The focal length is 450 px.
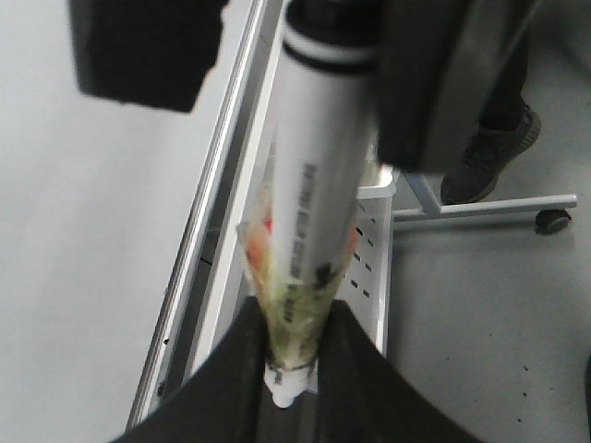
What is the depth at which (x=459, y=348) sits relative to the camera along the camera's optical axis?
96.6cm

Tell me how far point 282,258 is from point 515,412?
0.949 meters

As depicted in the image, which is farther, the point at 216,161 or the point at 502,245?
the point at 502,245

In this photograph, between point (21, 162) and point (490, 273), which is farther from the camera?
point (490, 273)

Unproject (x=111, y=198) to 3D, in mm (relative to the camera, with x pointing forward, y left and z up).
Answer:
(283, 114, 3)

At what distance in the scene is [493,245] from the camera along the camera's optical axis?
1.033 m

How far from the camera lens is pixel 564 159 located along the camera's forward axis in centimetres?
105.0

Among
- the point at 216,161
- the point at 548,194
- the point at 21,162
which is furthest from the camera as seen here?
the point at 548,194

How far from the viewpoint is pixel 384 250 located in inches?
28.71

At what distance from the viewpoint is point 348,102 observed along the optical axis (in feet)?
0.208

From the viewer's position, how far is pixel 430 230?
1.141 m

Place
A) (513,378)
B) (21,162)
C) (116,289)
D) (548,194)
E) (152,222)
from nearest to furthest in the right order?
(21,162) < (116,289) < (152,222) < (513,378) < (548,194)

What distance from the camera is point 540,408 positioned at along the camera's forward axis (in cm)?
83.9

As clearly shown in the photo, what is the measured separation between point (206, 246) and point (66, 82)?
0.154 meters

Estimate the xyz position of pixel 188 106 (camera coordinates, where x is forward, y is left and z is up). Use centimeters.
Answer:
(9.0, 2.1, 1.9)

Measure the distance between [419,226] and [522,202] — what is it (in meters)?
0.253

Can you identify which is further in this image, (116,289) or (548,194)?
(548,194)

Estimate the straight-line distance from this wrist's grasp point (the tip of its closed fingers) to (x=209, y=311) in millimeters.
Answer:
256

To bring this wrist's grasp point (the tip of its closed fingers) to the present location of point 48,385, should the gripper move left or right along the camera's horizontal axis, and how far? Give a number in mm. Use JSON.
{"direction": "left", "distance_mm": 128}

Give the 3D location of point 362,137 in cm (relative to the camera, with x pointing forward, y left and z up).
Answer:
(6.8, -1.0, 1.0)

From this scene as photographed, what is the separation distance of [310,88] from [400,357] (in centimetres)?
104.8

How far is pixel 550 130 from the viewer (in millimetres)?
1105

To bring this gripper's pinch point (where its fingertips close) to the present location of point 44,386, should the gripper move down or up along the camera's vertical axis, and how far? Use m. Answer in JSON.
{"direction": "down", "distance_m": 0.061}

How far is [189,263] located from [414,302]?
0.840 meters

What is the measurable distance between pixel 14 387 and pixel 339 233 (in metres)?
0.218

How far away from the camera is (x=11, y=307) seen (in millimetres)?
226

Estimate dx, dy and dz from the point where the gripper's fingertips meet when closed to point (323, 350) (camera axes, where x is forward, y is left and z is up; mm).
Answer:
(-15, -7, 0)
